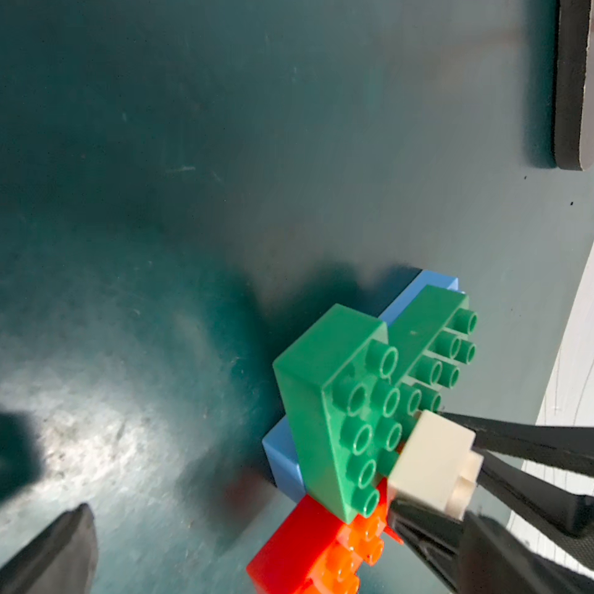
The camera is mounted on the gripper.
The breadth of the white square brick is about 3 centimetres.
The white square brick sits 14 centimetres from the camera.
